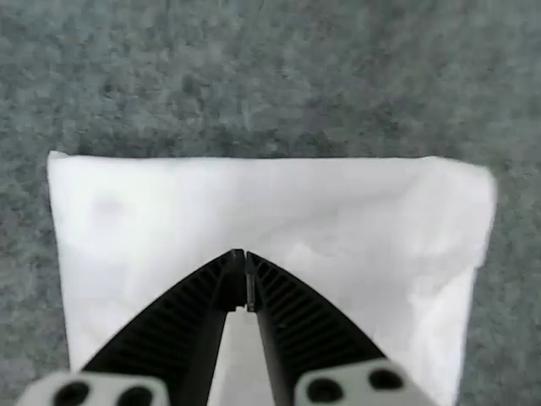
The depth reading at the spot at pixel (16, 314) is 15.3cm.
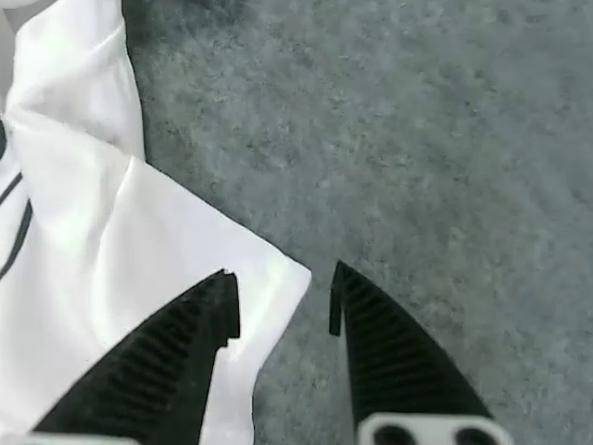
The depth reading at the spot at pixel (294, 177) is 23.5cm.
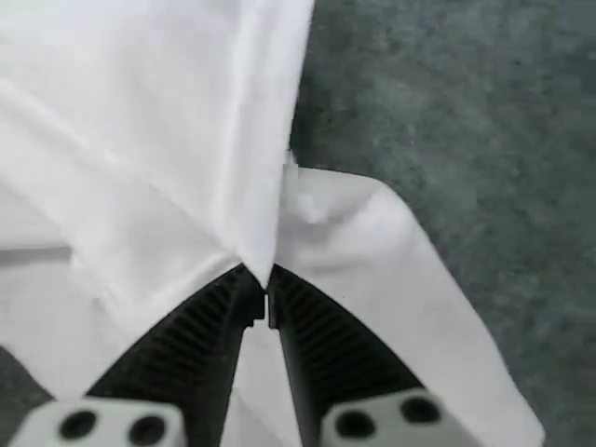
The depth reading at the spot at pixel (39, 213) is 15.1cm.
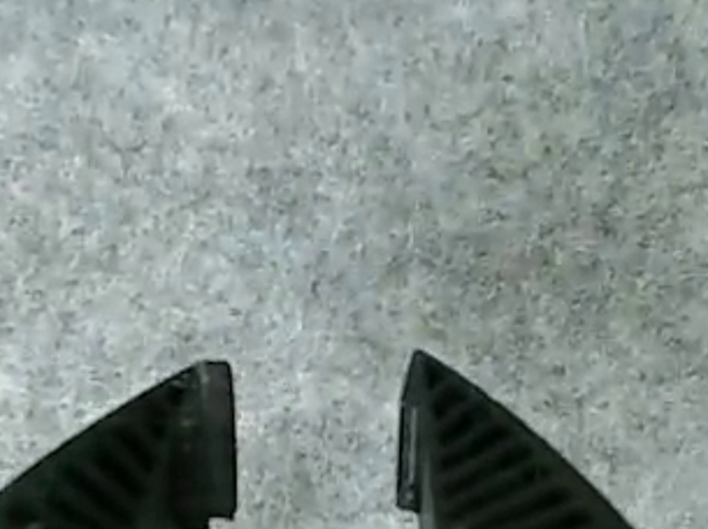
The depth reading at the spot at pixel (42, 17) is 15.5cm.
